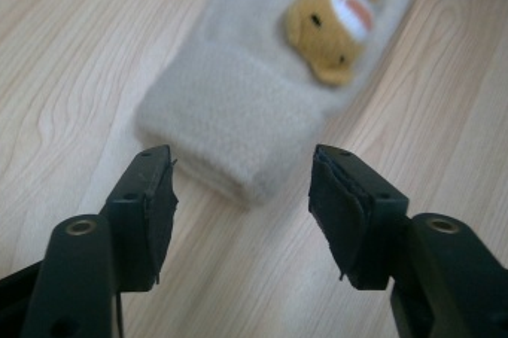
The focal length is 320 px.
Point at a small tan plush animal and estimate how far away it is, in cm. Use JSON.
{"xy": [328, 23], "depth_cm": 13.3}
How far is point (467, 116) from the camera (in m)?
0.184
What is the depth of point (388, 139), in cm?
17.7
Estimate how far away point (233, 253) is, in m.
0.158
